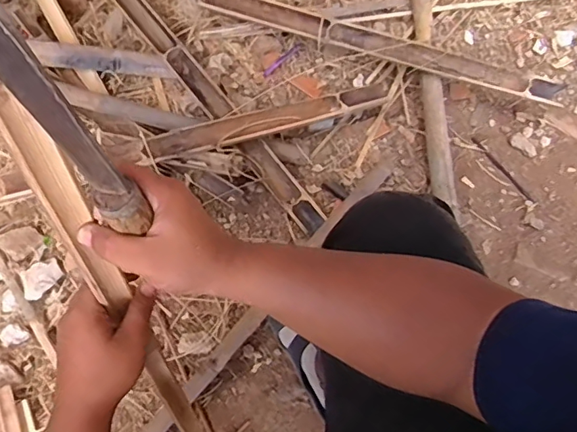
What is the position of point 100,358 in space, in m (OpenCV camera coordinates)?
(-0.160, 0.122, 0.430)

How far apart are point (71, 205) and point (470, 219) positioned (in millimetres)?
858

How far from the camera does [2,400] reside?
86.1cm

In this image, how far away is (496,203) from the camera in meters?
1.080

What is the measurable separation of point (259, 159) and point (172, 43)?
12.98 inches

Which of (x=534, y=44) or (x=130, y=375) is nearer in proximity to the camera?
(x=130, y=375)

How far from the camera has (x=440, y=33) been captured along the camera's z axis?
1.231 meters

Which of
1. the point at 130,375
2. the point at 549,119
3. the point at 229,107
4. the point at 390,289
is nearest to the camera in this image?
the point at 390,289

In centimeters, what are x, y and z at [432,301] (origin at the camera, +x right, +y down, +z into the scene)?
(11.3, 6.7, 39.4)

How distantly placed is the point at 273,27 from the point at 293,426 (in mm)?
841

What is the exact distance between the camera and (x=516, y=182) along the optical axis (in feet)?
3.628

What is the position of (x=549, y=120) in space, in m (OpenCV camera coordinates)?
(0.605, -0.222, 1.170)

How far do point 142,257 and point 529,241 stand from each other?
904mm

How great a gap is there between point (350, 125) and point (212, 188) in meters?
0.349

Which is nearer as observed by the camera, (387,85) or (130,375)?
(130,375)

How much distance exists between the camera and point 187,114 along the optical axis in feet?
3.542

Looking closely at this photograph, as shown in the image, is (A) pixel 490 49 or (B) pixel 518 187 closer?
(B) pixel 518 187

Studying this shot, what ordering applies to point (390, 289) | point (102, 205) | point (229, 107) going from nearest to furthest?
point (102, 205) → point (390, 289) → point (229, 107)

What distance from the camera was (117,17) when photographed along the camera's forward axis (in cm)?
113.6

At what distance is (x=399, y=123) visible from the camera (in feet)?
3.712

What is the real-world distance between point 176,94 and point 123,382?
0.774 metres

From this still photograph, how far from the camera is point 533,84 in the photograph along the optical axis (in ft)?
3.458

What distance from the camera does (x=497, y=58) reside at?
1244 millimetres
